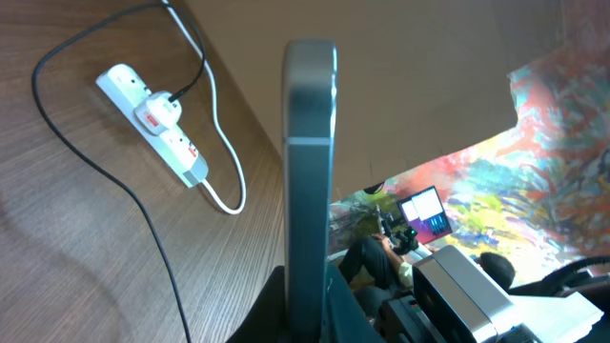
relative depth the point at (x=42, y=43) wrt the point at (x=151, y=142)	-9.5 cm
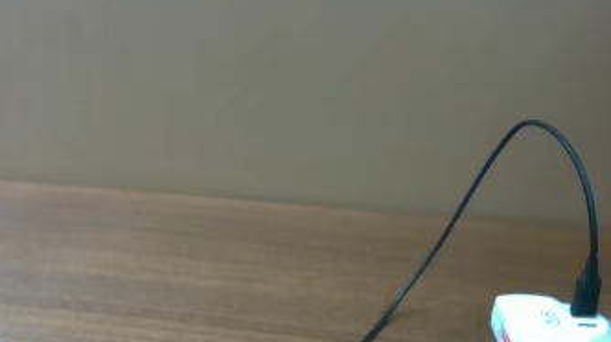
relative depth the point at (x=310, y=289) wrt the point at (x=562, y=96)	-9.1 cm
